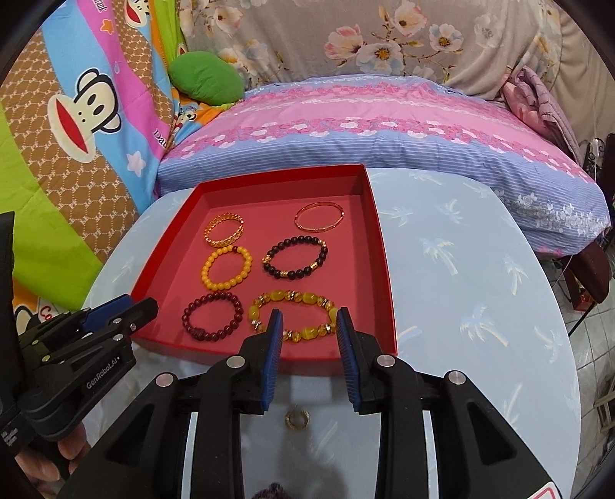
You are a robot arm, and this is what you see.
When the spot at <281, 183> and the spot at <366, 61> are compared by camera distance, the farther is the spot at <366, 61>.
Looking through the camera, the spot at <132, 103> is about 360 millimetres away.
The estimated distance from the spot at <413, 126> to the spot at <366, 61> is 715 millimetres.
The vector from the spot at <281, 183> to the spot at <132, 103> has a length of 477 millimetres.
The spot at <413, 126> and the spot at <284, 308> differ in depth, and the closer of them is the spot at <284, 308>.
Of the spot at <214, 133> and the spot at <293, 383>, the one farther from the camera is the spot at <214, 133>.
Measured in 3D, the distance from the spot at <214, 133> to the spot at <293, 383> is 611 millimetres.
